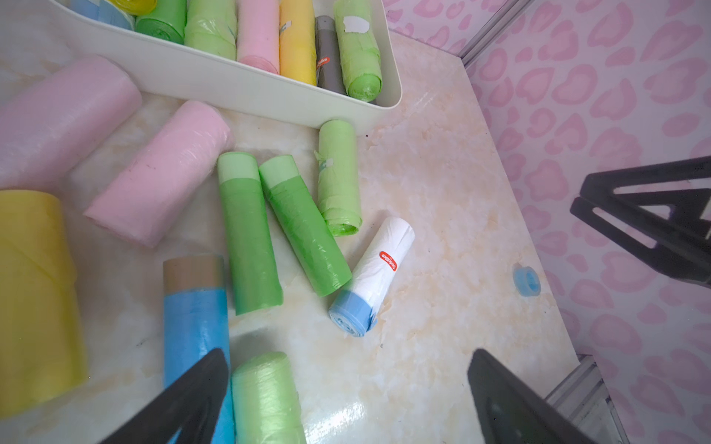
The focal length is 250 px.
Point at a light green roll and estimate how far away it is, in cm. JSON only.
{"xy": [337, 156], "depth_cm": 29.9}
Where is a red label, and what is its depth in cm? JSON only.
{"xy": [386, 258], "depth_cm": 29.0}
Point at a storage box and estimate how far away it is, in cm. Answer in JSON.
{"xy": [171, 70], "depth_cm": 22.9}
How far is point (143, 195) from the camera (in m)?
0.195
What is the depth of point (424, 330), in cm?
33.3
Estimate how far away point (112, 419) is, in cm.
18.2
